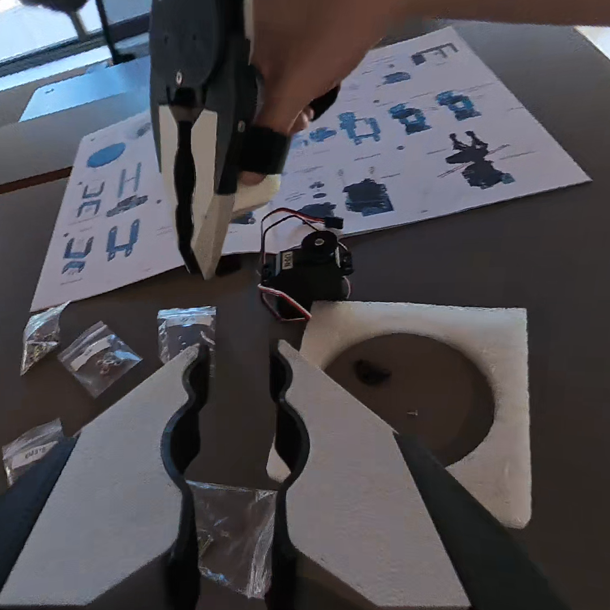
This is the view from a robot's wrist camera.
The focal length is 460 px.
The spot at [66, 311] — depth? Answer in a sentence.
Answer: Relative to the camera, the spot at [66, 311] sits at a depth of 34.0 centimeters.
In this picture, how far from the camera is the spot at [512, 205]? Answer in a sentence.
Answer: The spot at [512, 205] appears at a camera distance of 34.8 centimeters.
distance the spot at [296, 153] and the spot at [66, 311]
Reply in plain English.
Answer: Straight-line distance, the spot at [296, 153] to the spot at [66, 311]: 24.1 centimeters.
